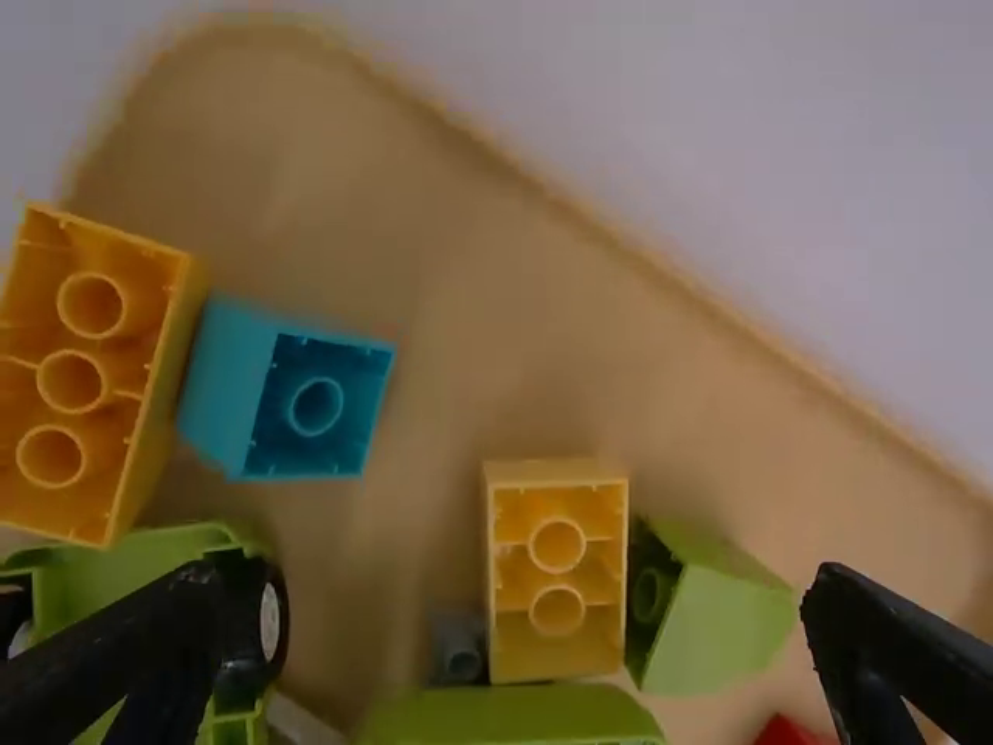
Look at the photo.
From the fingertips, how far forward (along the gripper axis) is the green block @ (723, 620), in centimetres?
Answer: About 2.9 centimetres.
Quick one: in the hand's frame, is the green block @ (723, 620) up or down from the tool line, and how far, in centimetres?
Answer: Shift 3.7 centimetres down.
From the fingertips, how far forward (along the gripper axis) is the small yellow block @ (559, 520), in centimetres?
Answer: About 4.0 centimetres.
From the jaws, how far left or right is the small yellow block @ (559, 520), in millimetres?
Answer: Looks like 11 millimetres right.
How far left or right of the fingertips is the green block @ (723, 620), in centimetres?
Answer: About 4.8 centimetres right, I think.
